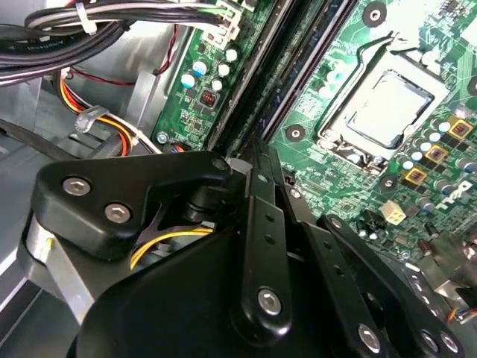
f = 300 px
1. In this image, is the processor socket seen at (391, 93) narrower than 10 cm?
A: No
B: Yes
B
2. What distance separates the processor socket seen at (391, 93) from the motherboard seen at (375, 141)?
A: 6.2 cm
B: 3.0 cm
B
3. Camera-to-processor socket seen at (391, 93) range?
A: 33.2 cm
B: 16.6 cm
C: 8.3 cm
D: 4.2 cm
B
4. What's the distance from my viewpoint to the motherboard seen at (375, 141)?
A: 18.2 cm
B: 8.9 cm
A
